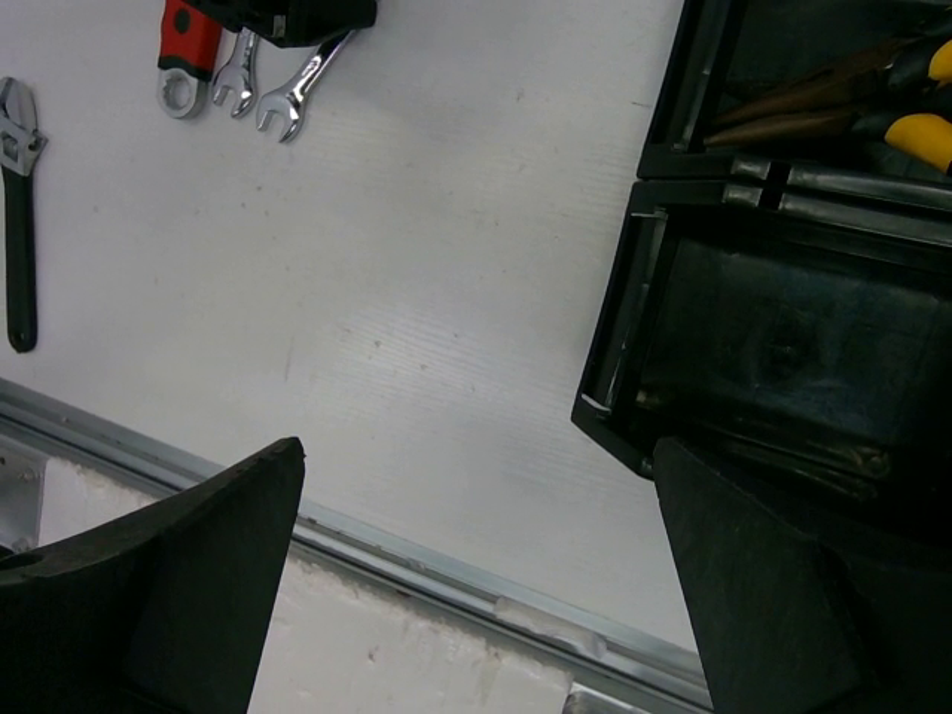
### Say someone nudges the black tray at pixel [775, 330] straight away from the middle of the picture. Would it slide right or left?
Right

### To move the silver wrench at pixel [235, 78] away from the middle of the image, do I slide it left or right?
Left

